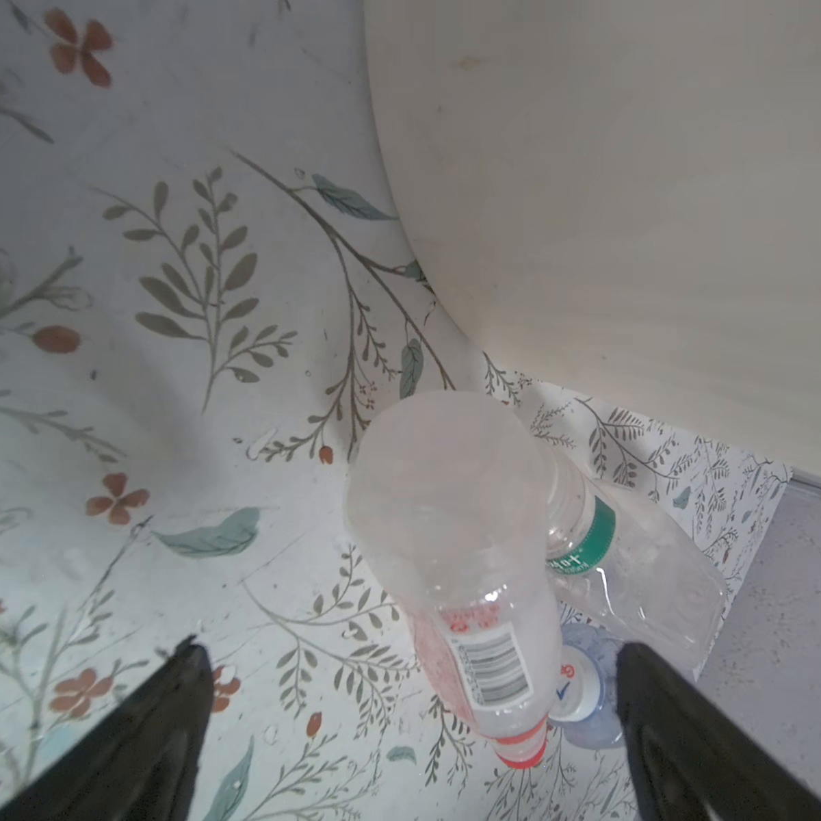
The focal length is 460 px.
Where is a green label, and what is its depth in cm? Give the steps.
Pixel: (583, 557)
Edge pixels: (563, 574), (612, 510)
Size in pixels = √((612 − 563)² + (574 − 510)²) = 81 px
True size ≈ 3.3 cm
Depth = focal length × true size / size in pixels = 460 × 3.3 / 81 = 18.7 cm
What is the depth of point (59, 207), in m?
0.10
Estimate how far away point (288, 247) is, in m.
0.13
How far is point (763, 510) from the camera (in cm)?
53.0
